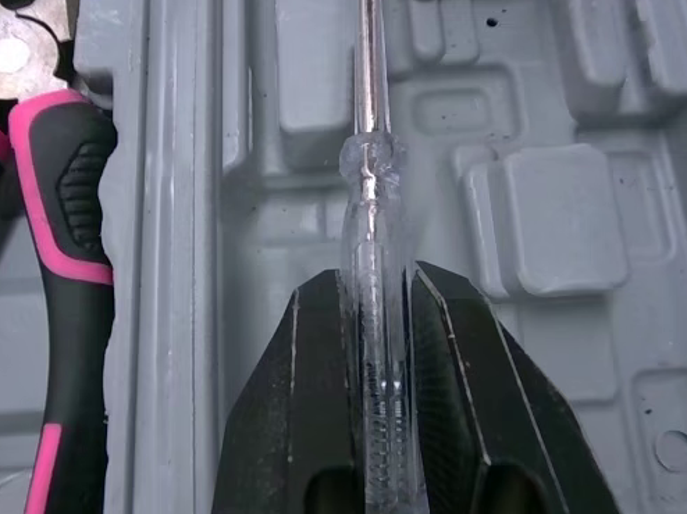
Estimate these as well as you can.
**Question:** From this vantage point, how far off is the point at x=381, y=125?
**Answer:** about 110mm

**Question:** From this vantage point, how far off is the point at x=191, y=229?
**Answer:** about 113mm

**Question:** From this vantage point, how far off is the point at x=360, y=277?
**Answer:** about 97mm

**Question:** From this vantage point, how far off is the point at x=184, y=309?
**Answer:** about 110mm

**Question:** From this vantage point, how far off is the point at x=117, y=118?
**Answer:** about 119mm

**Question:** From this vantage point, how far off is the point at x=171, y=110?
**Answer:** about 120mm

